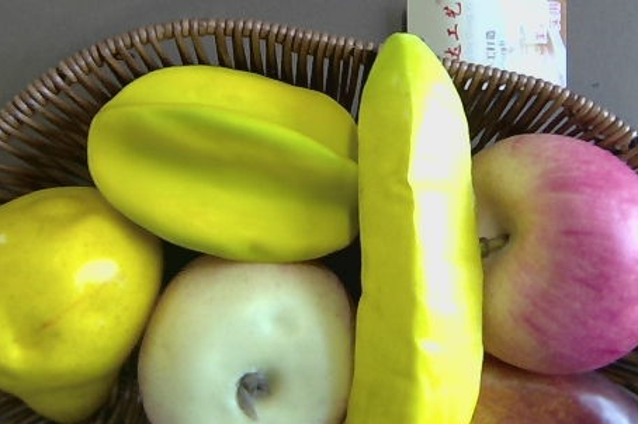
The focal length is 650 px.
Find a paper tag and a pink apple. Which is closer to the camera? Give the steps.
Paper tag: pixel (515, 32), depth ≈ 28.4 cm
Pink apple: pixel (581, 257), depth ≈ 19.9 cm
Depths: 19.9 < 28.4
Closer to the camera: pink apple
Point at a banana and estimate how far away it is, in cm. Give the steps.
Position in the image: (418, 344)
Edge pixels: (361, 252), (481, 266)
Apparent span = sqrt((481 - 361)^2 + (266 - 252)^2) = 121 px
Real span ≈ 3.9 cm
Depth = focal length * real span / apparent span = 650 * 3.9 / 121 = 21.0 cm
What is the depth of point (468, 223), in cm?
21.3
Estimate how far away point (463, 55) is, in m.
0.279
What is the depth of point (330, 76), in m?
0.250
